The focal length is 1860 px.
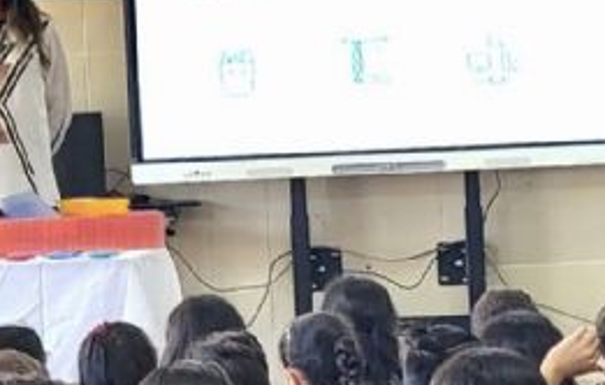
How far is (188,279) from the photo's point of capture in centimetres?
629

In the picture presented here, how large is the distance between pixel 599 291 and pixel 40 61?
7.83 feet

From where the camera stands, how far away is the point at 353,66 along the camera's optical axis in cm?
610

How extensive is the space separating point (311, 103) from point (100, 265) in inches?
82.2

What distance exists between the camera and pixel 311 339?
3121 mm

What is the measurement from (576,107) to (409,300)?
0.85 meters

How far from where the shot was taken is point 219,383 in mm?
2310

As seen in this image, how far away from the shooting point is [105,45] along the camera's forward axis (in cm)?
620

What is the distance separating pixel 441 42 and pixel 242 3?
660 mm

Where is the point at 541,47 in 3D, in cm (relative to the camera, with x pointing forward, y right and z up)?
(609, 77, 47)

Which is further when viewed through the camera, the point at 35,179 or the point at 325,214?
the point at 325,214

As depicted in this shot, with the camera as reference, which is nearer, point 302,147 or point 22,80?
point 22,80

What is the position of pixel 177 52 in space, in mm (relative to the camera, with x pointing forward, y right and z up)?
(6076, -409, 457)

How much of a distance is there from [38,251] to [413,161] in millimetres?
2092

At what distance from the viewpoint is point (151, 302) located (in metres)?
4.15

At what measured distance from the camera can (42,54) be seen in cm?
479

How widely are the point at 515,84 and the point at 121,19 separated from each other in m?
1.31

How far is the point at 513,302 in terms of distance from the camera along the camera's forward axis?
372 centimetres

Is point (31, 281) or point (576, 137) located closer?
point (31, 281)

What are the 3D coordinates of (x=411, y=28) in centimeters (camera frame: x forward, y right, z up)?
(610, 35, 53)

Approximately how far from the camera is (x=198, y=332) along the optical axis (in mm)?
3426
